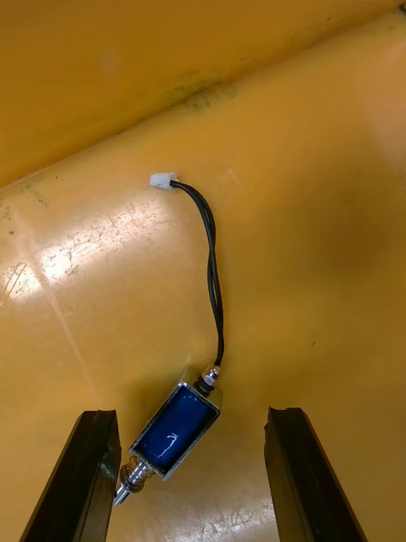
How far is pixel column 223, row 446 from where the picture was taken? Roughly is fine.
12 centimetres

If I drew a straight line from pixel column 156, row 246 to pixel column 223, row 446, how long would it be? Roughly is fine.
7 centimetres

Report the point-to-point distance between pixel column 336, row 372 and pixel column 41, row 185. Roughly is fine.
12 centimetres

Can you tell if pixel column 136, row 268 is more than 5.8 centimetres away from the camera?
yep

